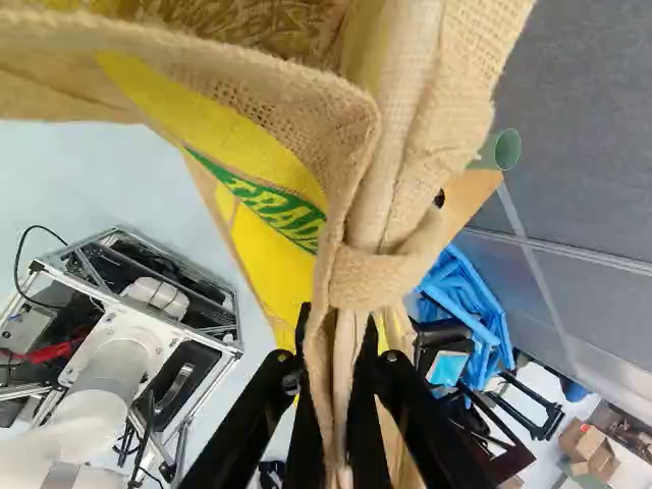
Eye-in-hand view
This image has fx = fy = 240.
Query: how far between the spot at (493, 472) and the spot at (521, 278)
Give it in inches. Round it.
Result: 36 in
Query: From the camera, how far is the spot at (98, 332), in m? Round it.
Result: 0.59 m
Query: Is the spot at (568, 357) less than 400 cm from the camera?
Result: yep
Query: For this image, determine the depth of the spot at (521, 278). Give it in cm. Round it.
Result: 128 cm
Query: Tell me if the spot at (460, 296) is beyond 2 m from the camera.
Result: nope
